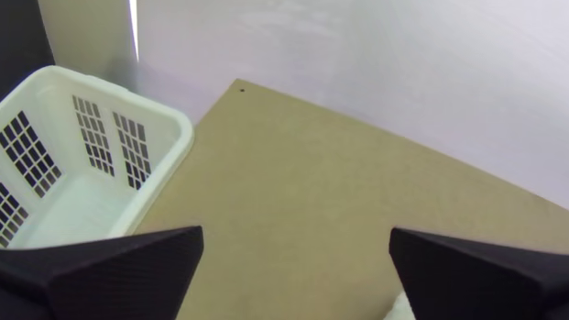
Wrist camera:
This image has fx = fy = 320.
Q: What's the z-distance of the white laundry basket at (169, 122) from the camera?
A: It's about 43.8 centimeters away.
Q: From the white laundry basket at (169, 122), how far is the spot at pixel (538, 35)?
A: They're about 60.8 centimeters apart.
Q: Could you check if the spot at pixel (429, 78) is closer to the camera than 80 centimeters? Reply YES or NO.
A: YES.
